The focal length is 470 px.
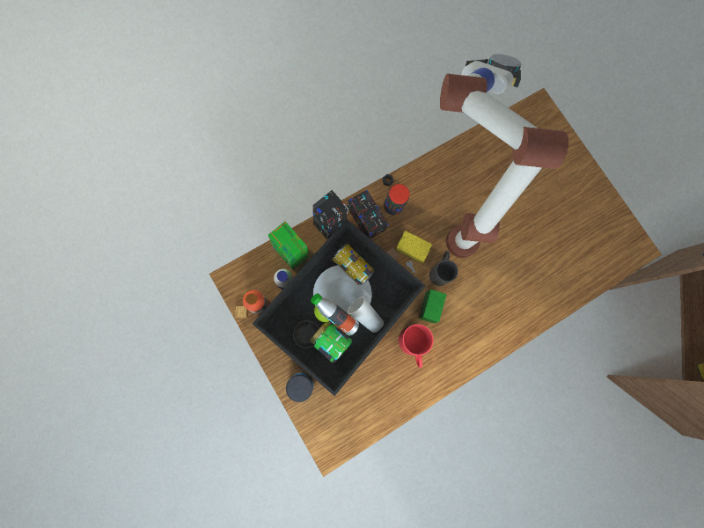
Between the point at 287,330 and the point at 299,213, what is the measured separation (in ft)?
2.688

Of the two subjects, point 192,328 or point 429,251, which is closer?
point 429,251

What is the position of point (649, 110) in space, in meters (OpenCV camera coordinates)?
(1.473, -0.762, 2.328)

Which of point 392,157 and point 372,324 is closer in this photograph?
point 372,324

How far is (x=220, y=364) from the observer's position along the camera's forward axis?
1.963 m

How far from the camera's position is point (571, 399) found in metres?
2.037

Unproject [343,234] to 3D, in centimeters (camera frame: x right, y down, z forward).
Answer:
(-2.6, -9.3, 147.6)

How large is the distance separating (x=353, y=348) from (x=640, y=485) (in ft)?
4.957

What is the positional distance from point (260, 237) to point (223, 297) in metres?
0.694

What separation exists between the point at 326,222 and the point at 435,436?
1156mm

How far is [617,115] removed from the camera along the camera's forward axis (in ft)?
7.580

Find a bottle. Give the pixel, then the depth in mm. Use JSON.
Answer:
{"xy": [335, 314], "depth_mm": 1273}

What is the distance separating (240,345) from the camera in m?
1.983

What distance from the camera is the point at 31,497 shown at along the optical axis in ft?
5.980

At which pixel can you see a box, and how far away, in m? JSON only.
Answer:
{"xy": [432, 306], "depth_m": 1.385}

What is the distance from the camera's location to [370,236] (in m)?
1.426

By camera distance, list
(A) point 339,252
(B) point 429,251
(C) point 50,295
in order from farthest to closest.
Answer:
(C) point 50,295 → (B) point 429,251 → (A) point 339,252

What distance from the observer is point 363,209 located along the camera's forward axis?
1.423m

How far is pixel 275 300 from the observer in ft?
4.288

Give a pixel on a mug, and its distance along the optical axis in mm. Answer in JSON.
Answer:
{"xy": [416, 341], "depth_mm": 1429}
